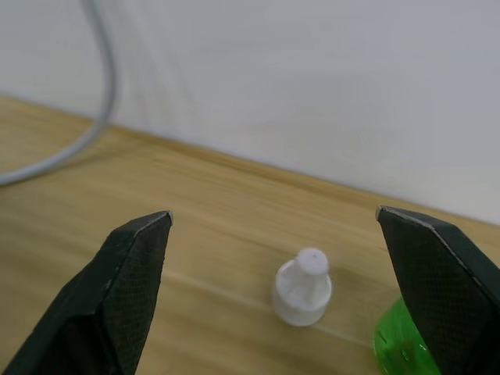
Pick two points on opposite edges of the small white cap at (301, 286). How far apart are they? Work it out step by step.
True span ≈ 2.6 cm
Edge pixels: (274, 286), (332, 286)
Span in pixels = 332 - 274 = 58 px
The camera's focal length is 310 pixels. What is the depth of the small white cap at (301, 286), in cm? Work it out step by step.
Distance from the camera = focal length * true span / span in pixels = 310 * 2.6 / 58 = 13.9 cm
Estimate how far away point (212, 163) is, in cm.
22.8
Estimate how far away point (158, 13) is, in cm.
17.1
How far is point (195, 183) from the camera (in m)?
0.214
